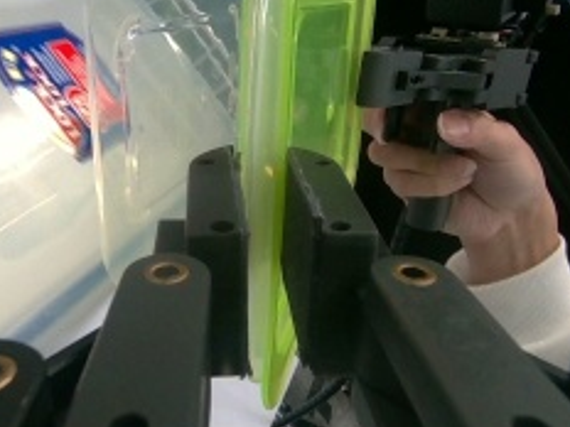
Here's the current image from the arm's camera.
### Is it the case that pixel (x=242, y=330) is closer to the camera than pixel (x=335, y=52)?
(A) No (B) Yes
B

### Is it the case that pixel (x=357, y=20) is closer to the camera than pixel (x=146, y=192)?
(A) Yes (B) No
B

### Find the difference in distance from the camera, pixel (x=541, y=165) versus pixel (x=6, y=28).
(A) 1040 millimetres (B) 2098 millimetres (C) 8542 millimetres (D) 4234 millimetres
A

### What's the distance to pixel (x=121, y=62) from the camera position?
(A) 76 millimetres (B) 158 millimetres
B

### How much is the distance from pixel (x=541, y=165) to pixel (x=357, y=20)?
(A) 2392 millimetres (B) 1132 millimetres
B

